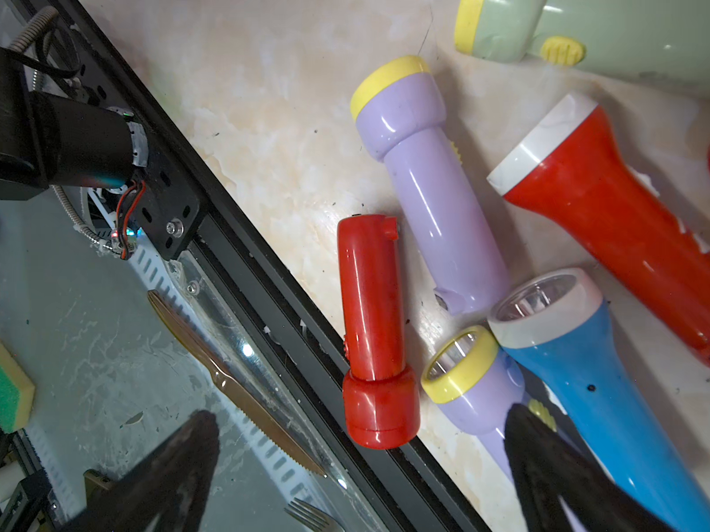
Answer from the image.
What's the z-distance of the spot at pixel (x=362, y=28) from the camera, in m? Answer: 0.182 m
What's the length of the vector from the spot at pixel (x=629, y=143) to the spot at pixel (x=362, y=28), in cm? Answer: 15.8 cm
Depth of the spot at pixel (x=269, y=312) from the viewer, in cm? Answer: 24.1 cm
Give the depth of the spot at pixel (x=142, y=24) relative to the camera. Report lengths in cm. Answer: 25.8 cm
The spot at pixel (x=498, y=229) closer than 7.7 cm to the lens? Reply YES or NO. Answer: NO
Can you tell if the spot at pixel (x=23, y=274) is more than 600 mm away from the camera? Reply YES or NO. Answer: NO
